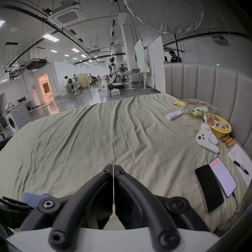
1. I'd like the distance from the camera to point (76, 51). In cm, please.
approx. 486.1 centimeters
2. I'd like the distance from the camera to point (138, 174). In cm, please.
approx. 26.6 centimeters
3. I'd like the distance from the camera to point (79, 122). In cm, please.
approx. 60.5 centimeters
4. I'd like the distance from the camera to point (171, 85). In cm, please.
approx. 84.2 centimeters
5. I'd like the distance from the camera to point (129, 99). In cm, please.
approx. 91.2 centimeters
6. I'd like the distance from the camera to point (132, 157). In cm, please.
approx. 32.9 centimeters
